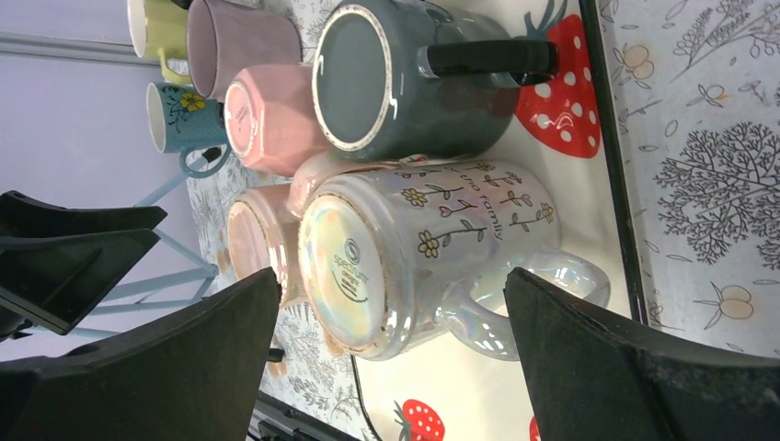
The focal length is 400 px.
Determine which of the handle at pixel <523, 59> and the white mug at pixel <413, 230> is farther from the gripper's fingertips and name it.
the handle
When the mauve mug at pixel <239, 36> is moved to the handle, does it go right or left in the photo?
right
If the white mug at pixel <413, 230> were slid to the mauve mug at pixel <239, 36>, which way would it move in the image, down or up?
up
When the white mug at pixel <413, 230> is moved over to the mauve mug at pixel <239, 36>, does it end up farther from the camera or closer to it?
farther
